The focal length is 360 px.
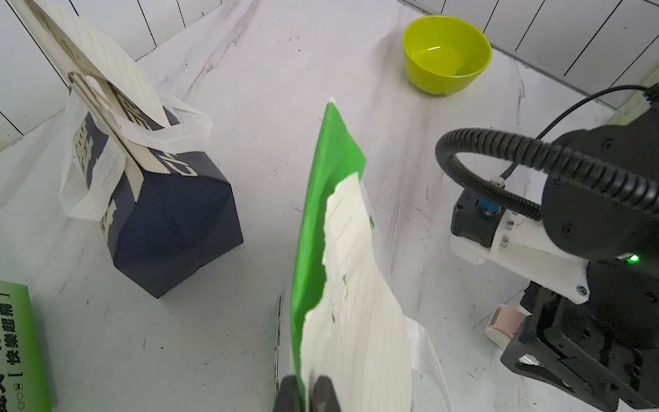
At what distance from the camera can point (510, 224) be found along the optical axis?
256 mm

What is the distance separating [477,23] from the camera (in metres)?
0.62

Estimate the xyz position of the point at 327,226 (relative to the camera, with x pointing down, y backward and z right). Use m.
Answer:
(0.006, -0.121, -0.001)

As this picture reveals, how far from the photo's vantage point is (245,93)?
46.2 centimetres

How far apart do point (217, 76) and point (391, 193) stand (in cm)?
27.6

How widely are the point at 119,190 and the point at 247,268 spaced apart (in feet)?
0.55

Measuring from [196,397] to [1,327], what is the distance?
0.542 feet

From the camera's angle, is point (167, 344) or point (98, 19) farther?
point (98, 19)

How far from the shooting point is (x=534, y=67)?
1.994 feet

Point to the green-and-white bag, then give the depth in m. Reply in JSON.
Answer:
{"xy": [317, 201], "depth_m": 0.122}

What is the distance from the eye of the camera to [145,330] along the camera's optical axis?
0.33 meters

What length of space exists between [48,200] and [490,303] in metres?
0.48

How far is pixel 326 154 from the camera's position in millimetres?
127

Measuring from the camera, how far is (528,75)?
0.52 m

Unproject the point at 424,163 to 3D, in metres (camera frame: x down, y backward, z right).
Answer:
(-0.049, -0.437, 0.112)

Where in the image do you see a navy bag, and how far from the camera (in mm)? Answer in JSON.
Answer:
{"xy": [171, 224], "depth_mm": 253}

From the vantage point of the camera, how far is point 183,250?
0.29 m

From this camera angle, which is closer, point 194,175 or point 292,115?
point 194,175
